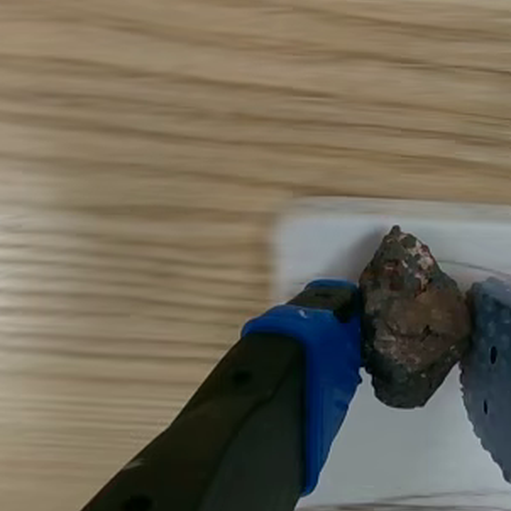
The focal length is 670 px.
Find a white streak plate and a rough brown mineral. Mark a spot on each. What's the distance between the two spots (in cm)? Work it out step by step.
White streak plate: pixel (430, 500), depth ~ 14.6 cm
Rough brown mineral: pixel (408, 335), depth ~ 13.7 cm
Difference in the image plane ~ 3.7 cm
Depth difference = 14.6 - 13.7 = 0.9 cm
Total distance = sqrt(difference in the image plane**2 + depth difference**2) = sqrt(3.7**2 + 0.9**2) = 3.8 cm
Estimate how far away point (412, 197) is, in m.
0.124
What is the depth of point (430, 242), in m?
0.122
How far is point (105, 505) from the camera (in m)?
0.079
